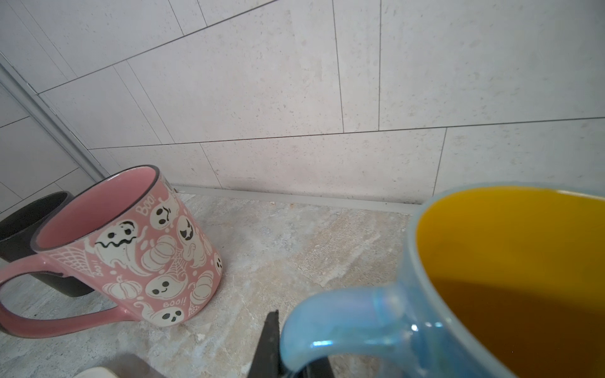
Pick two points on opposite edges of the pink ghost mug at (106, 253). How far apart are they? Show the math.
Physical span ≈ 11.6 cm
Edges: (100, 182), (113, 322)
Span in pixels = √((113 − 100)² + (322 − 182)²) = 141 px
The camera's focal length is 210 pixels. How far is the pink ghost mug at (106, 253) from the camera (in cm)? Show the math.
Depth = focal length × physical span / span in pixels = 210 × 11.6 / 141 = 17.3 cm
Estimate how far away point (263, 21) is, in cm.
19.8
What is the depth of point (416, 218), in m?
0.070
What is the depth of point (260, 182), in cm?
33.0
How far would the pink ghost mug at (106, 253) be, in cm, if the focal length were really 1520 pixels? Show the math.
Depth = focal length × physical span / span in pixels = 1520 × 11.6 / 141 = 125.0 cm
